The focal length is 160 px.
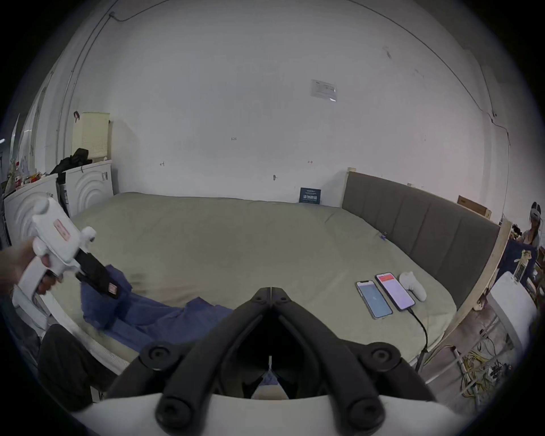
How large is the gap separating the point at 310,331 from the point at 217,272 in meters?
0.425

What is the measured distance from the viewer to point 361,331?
27.4 cm

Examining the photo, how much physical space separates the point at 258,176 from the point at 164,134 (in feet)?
2.916

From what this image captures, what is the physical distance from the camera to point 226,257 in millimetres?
505

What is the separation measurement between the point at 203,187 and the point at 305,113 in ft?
3.283

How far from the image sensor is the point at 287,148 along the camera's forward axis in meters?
1.159

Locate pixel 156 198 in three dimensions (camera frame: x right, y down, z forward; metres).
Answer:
(-0.899, -0.156, 1.042)

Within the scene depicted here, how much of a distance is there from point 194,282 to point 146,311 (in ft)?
0.532

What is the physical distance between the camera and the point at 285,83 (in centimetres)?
96.6

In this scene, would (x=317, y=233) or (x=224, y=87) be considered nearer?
(x=317, y=233)

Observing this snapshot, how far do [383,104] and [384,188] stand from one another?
3.412 feet

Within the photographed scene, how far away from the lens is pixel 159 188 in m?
1.182

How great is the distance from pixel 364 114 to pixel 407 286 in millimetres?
1367

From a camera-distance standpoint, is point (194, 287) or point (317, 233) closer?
point (194, 287)

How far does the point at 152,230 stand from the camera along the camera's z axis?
58.7cm

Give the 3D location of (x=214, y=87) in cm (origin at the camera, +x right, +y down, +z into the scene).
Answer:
(-45.0, -102.3, 93.1)

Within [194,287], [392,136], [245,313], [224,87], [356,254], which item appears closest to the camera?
[245,313]

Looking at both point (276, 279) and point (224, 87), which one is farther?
point (224, 87)

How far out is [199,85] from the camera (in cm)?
90.9

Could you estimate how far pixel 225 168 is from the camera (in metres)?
1.180

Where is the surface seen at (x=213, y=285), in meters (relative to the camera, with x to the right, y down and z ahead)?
(-0.157, 0.177, 0.384)

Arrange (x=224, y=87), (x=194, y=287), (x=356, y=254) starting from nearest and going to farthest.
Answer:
(x=194, y=287) < (x=356, y=254) < (x=224, y=87)

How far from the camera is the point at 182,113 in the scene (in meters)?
0.983
